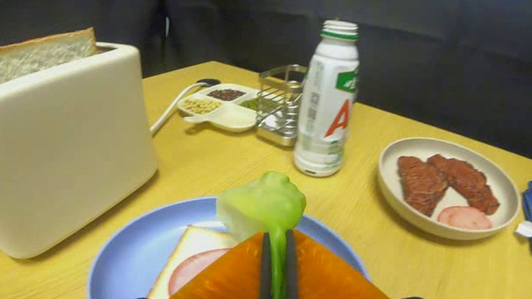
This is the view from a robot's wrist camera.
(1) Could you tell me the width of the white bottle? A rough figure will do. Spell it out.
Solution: six centimetres
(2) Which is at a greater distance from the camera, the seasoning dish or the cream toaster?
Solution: the seasoning dish
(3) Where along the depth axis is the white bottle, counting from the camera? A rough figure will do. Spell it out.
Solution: thirty centimetres
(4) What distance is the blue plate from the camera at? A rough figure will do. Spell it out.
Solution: eighteen centimetres
